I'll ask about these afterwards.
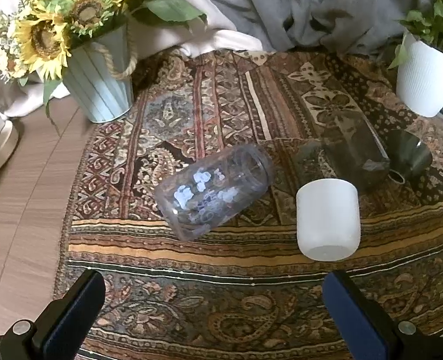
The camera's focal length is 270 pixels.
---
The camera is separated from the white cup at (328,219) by 9 in.
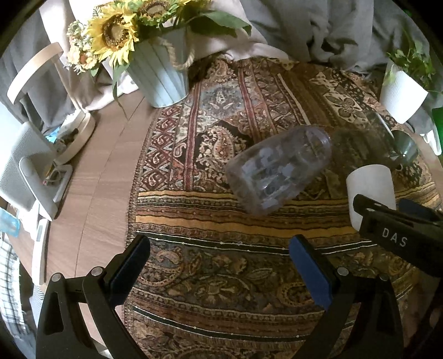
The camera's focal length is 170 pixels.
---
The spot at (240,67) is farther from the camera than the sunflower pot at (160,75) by 5 in.
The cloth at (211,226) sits 8 in from the camera.
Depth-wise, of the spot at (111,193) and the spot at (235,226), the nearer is the spot at (235,226).
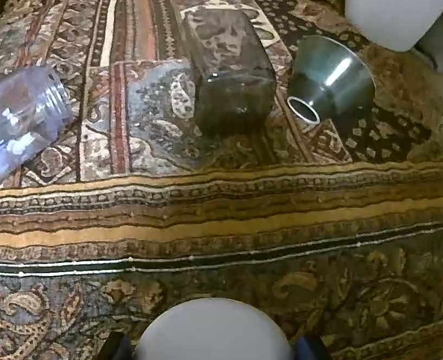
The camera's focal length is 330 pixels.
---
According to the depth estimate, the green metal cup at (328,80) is 10 in from the camera.
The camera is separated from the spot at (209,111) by 9 in.
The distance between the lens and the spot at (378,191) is 10 in.
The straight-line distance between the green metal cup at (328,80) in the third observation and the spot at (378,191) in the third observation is 4 in.
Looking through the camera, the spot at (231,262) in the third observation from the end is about 11 in away.
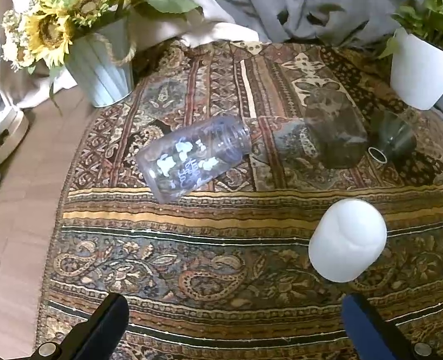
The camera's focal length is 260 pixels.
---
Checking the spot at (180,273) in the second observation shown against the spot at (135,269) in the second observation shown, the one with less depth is the spot at (135,269) in the second observation shown.
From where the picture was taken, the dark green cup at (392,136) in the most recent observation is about 11 in away.
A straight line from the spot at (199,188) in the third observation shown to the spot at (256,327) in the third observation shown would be 5 in long.
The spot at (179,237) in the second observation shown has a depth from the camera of 8 in.
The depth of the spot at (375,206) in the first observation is 12 in.
